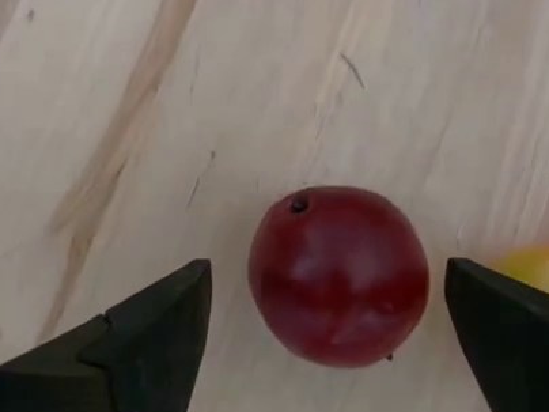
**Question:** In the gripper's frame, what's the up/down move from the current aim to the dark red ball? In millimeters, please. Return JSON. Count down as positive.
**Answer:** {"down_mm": -6}

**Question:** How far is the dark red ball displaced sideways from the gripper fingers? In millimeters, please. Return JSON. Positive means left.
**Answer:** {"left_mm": -2}

